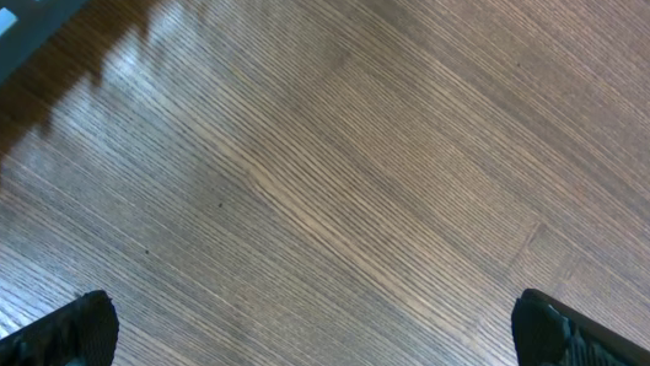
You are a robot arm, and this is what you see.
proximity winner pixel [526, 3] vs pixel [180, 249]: pixel [180, 249]
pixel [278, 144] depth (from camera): 229mm
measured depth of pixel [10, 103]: 202mm
